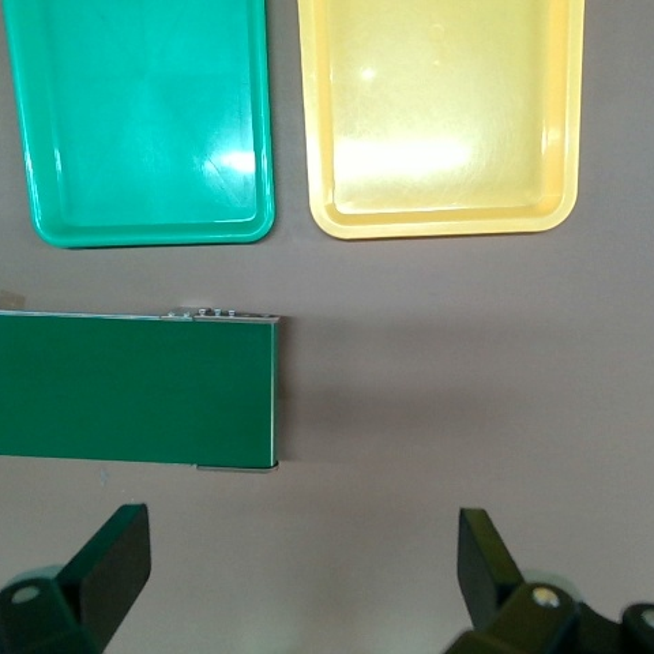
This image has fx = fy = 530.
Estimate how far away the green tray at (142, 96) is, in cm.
53.9
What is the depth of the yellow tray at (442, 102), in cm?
51.4
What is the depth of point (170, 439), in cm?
53.0
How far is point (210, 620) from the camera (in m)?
0.65
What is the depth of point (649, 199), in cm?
54.0
